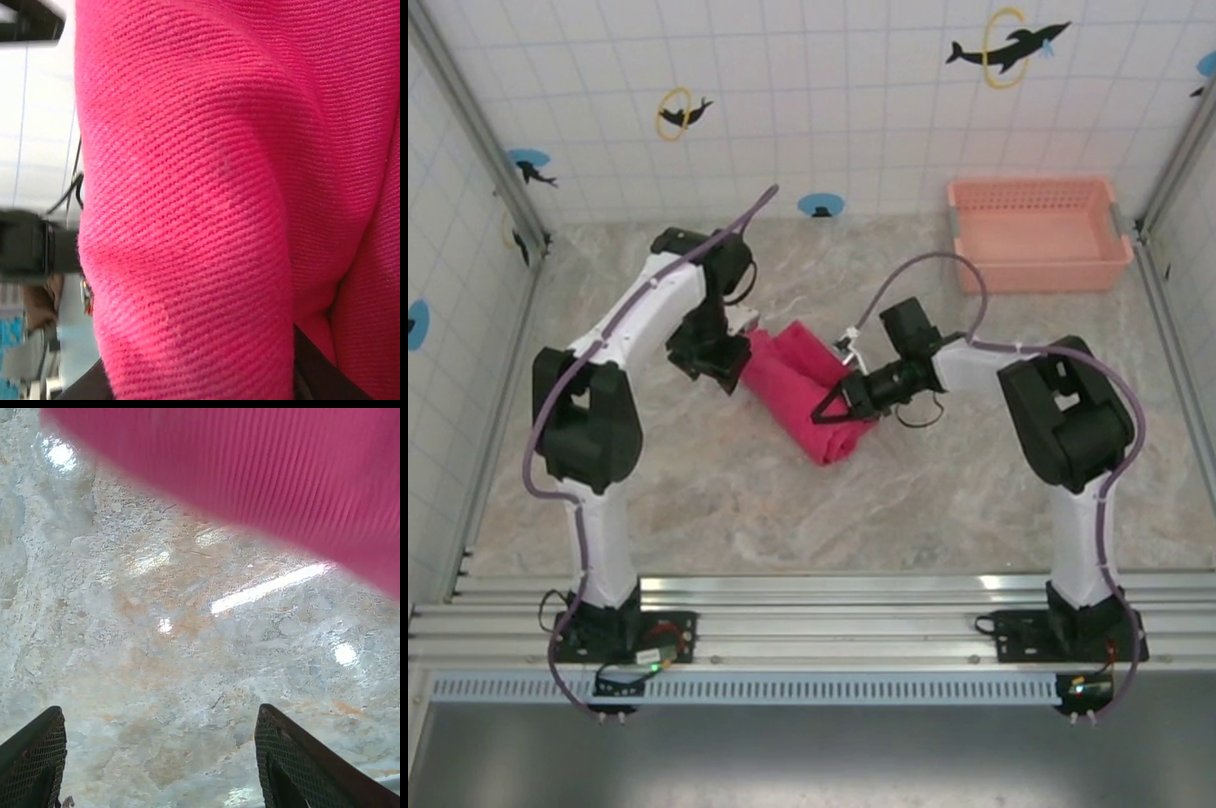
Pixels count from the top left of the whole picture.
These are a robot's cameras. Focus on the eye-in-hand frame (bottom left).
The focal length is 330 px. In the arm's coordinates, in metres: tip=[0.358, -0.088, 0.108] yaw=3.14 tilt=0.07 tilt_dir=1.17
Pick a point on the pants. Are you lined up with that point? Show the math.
Pants: at (264, 483)
Going straight down, the gripper lands at: (164, 576)
Offset right in the picture: about 0.046 m
Offset up in the picture: about 0.051 m
Picture right, in the arm's axes = (cos(yaw), sin(yaw)) = (cos(3.14), sin(3.14)) = (-1.000, 0.002)
Picture up, in the arm's axes = (-sin(yaw), cos(yaw)) = (-0.002, -1.000)
Move = offset right * picture right + offset up * picture up = 0.046 * (-1.000, 0.002) + 0.051 * (-0.002, -1.000) = (-0.046, -0.051) m
Target = tip + move = (0.358, -0.088) + (-0.046, -0.051) = (0.312, -0.139) m
Distance to move = sqrt((-0.046)^2 + (-0.051)^2) = 0.069 m
Lined up (within 0.02 m)? 0.069 >= 0.02, so no
